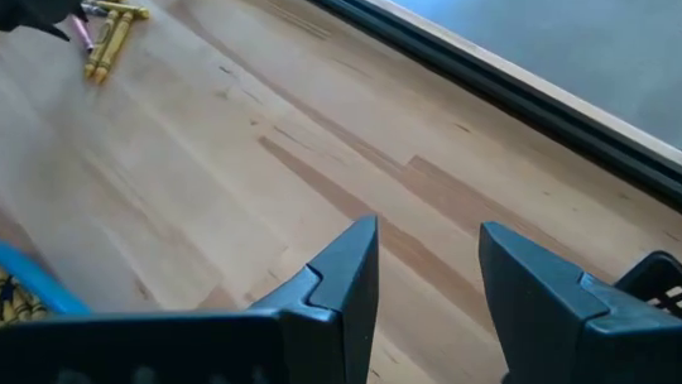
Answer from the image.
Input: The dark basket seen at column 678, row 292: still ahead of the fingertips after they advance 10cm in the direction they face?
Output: No.
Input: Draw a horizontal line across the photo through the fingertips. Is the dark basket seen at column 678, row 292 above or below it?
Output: Below.
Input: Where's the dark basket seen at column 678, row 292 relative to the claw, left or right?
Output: Right.
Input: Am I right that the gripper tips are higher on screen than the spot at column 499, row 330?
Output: Yes.
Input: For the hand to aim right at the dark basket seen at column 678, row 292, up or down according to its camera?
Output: Down.
